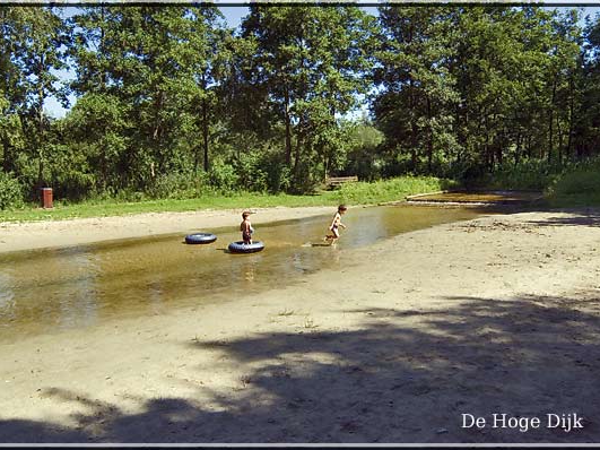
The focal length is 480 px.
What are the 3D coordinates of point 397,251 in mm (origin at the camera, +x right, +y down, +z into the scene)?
(2980, 815, 14636)

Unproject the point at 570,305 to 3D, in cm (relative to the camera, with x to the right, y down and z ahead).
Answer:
(438, 131, 775)

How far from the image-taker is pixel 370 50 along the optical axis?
143 ft

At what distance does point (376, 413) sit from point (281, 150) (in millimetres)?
54673

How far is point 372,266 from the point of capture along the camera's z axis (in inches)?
497

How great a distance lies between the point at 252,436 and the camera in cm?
429

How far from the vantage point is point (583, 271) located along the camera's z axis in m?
10.0

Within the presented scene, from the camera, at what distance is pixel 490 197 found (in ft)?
110

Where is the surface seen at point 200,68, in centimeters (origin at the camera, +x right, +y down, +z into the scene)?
(-770, -1212, 3696)

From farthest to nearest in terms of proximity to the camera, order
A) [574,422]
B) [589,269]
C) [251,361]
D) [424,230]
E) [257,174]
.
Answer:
[257,174] → [424,230] → [589,269] → [251,361] → [574,422]

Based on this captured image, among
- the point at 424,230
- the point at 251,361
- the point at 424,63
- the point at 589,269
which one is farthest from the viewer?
the point at 424,63

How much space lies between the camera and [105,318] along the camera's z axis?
939cm

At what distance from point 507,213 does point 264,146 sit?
38765mm

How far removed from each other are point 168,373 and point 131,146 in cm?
2959

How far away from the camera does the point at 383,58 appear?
4173cm

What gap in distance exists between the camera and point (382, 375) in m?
5.52

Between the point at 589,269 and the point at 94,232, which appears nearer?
the point at 589,269

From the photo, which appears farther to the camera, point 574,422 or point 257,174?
point 257,174

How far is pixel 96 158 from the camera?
110 ft

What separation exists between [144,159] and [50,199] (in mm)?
8127

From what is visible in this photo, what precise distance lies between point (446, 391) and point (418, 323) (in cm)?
236

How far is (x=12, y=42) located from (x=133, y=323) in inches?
1151
